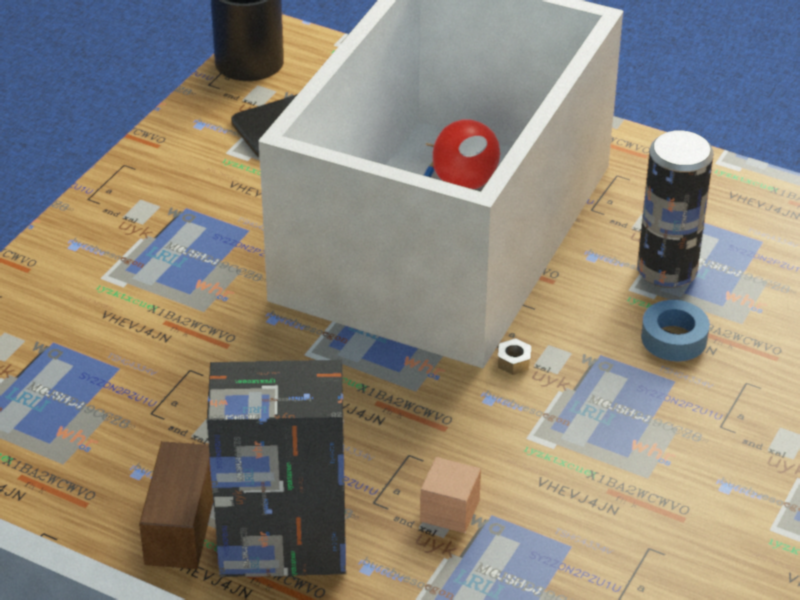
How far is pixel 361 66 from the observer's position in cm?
170.8

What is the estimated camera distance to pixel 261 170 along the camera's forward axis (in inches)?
63.10

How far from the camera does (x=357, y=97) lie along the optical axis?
1.720 metres

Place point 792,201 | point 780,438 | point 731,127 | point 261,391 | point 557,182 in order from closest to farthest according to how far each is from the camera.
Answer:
1. point 261,391
2. point 780,438
3. point 557,182
4. point 792,201
5. point 731,127

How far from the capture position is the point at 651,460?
61.26 inches

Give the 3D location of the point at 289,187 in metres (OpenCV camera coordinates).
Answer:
(-0.089, -0.091, 1.601)

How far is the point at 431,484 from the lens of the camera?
4.876 ft

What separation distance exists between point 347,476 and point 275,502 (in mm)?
138

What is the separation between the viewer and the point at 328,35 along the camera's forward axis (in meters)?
2.000

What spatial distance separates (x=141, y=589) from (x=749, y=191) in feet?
2.572

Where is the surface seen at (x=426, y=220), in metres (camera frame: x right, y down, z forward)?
(0.021, -0.062, 1.559)

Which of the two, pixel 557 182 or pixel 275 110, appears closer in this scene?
pixel 557 182

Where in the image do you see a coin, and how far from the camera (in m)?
[473, 146], 1.752 m

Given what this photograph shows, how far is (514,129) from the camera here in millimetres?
1842

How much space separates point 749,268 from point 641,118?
5.145ft

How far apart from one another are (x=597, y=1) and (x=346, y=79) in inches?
75.81

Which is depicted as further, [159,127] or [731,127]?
[731,127]

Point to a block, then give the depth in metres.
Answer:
(177,506), 1.453 metres

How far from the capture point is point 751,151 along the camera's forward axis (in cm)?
320.6
